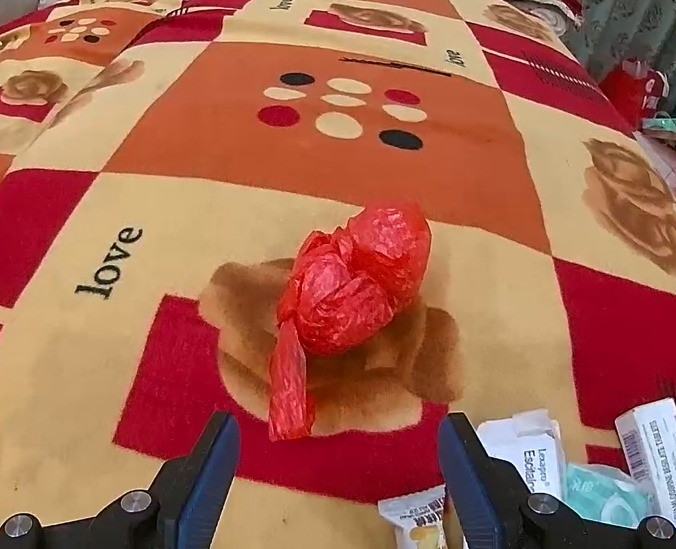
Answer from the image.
[request] Where along the depth axis is the point at (585, 53), counting from the camera (m)?
[reply] 1.640 m
[request] I'm wondering how far the point at (7, 418) is from the point at (672, 270). Answer in m.
[reply] 0.500 m
[request] what's the real distance the point at (585, 53) to the point at (428, 59)
Answer in m.
[reply] 1.851 m
